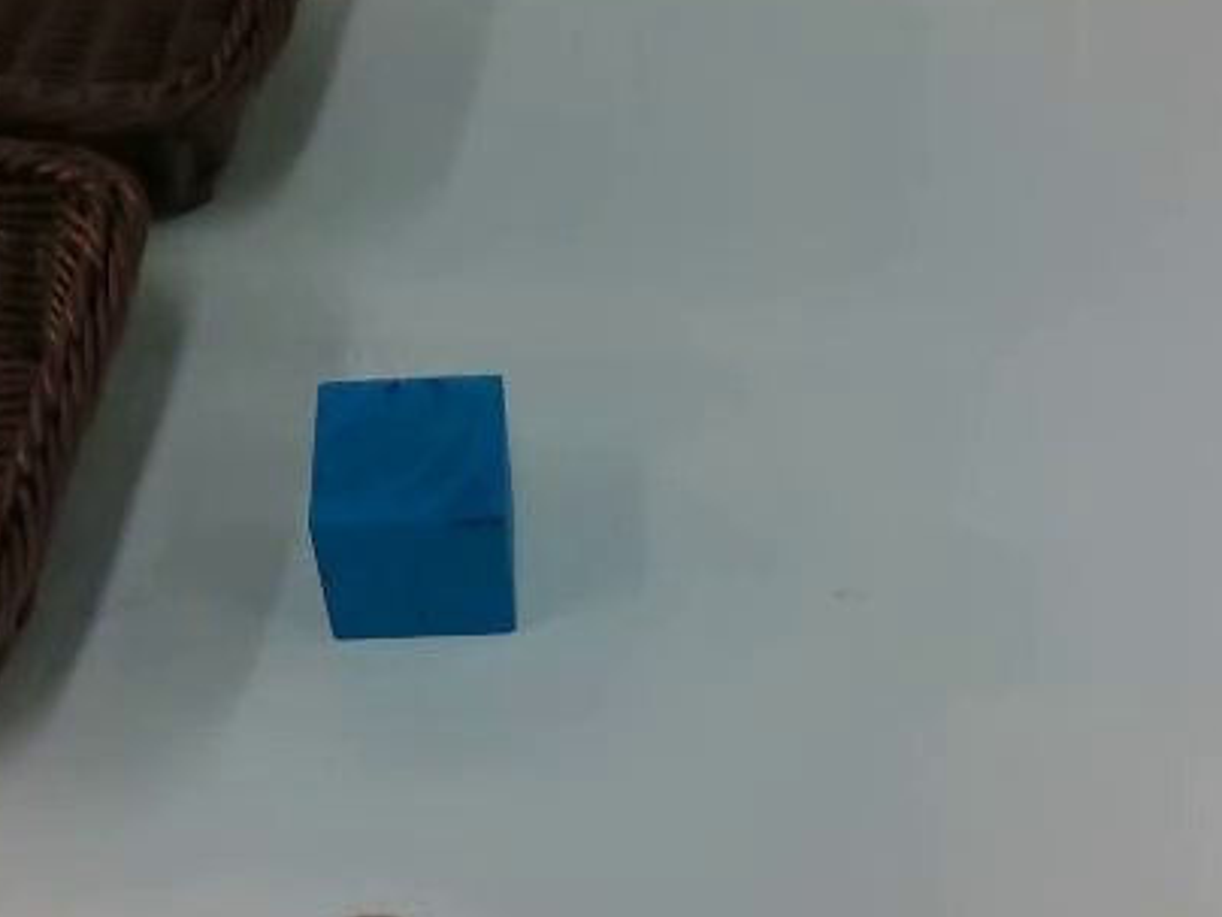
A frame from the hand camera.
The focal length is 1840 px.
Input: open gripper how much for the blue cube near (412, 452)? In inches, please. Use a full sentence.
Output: From the image, the width of the blue cube near (412, 452) is estimated at 1.9 in.
